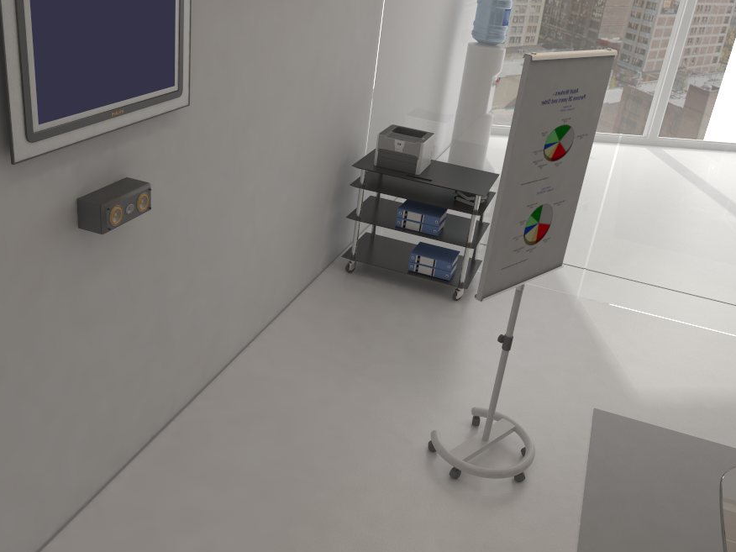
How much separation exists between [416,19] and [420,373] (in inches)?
102

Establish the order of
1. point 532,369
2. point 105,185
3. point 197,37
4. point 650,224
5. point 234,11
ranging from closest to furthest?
1. point 105,185
2. point 197,37
3. point 234,11
4. point 532,369
5. point 650,224

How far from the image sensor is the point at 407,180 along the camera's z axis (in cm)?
563

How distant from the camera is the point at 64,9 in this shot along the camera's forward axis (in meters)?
2.36

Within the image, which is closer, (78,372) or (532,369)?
(78,372)

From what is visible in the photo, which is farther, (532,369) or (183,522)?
(532,369)

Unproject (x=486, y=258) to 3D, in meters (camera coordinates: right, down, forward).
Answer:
(0.51, -0.08, 3.18)

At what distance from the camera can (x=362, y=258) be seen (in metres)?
5.65

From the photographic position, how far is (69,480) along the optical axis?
10.4 ft

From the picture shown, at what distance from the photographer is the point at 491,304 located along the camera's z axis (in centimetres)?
551

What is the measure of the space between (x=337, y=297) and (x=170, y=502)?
7.31 ft

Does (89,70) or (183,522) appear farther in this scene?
(183,522)

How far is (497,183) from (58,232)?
3689mm

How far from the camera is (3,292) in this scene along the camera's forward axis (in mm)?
2505

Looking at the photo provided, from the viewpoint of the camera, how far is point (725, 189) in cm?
514

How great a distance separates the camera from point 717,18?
4.76m

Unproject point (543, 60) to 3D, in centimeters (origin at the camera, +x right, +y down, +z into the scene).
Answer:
(68, -83, 286)

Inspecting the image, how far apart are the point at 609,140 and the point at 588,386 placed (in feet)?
5.90

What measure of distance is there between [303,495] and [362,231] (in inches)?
120

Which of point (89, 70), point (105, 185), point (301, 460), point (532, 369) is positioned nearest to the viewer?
point (89, 70)

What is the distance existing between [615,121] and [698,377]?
1.84 metres

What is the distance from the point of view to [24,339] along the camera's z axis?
2666mm

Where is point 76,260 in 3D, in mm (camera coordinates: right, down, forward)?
(-1097, -58, 2829)
